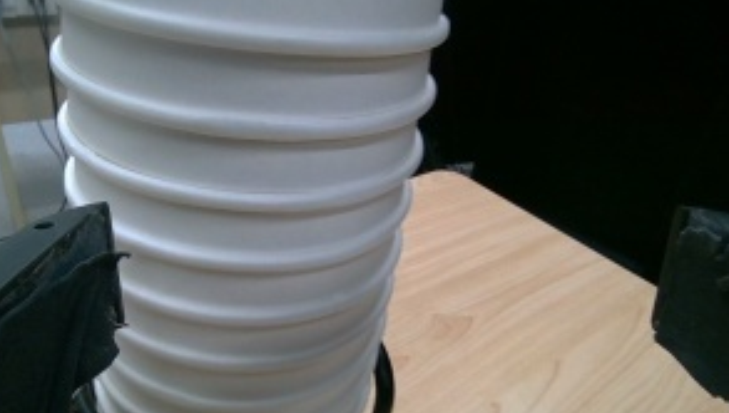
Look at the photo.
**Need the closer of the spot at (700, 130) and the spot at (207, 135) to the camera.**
The closer one is the spot at (207, 135).

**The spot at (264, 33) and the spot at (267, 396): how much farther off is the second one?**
Something like 4.9 centimeters.

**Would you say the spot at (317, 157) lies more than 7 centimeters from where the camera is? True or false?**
True

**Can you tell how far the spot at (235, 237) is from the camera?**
The spot at (235, 237) sits about 10.7 centimeters away.

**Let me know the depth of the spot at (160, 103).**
7.8 centimeters from the camera.

